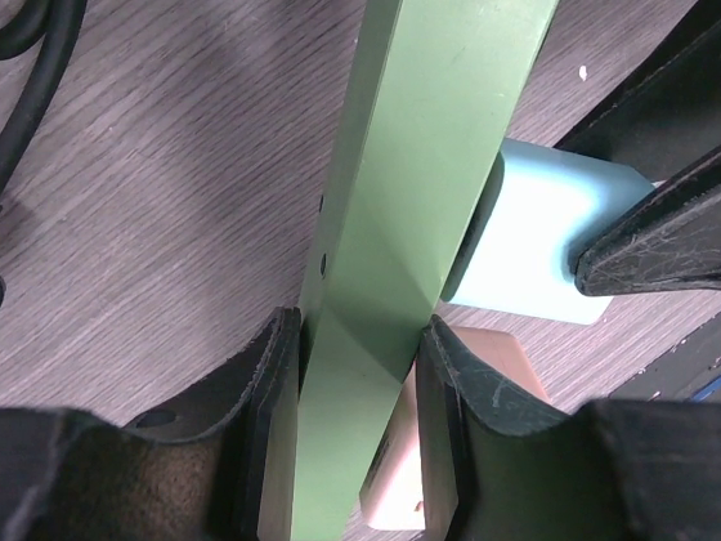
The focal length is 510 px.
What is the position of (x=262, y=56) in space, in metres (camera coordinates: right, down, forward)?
(-0.031, -0.068, 0.159)

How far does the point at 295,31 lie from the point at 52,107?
0.251 feet

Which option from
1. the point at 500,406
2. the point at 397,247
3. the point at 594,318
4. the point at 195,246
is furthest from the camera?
the point at 195,246

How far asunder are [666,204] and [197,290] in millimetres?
152

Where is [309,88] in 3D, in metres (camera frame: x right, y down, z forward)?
(-0.017, -0.061, 0.168)

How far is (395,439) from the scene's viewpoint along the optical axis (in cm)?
15.5

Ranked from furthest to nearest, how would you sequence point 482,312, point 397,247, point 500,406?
point 482,312 > point 397,247 > point 500,406

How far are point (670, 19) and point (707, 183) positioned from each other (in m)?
0.14

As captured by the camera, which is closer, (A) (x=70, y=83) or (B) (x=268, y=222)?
(A) (x=70, y=83)

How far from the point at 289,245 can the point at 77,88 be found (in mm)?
84

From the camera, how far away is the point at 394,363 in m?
0.13

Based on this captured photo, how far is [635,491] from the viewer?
34mm

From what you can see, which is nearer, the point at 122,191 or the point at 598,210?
the point at 598,210

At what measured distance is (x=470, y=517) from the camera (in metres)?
0.07

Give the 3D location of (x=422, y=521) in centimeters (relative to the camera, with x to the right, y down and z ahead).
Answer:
(2.1, 8.5, 17.2)

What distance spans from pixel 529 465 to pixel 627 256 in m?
0.08

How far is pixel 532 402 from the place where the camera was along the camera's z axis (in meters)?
0.08

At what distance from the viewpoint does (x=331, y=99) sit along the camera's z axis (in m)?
0.17

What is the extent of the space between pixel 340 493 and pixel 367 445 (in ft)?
0.07

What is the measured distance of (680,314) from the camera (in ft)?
0.95

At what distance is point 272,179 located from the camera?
0.18m

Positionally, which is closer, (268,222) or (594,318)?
(594,318)

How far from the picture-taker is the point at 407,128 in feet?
0.31
